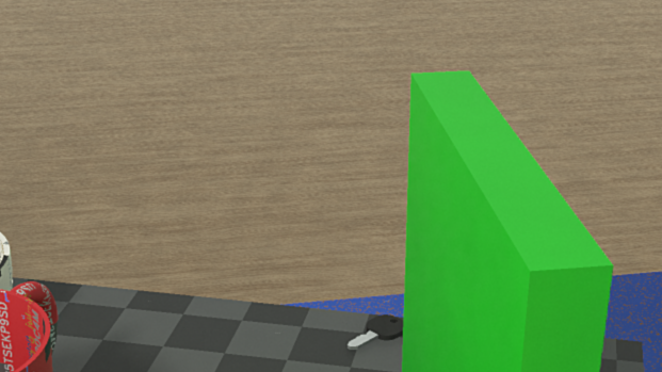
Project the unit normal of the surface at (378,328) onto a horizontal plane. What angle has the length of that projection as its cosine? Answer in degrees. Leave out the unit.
88

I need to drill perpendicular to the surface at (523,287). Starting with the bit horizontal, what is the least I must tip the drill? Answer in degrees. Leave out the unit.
1

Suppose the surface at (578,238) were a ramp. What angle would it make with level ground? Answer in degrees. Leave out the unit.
0

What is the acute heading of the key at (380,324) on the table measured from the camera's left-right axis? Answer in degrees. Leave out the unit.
44

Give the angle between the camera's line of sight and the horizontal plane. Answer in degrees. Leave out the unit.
25

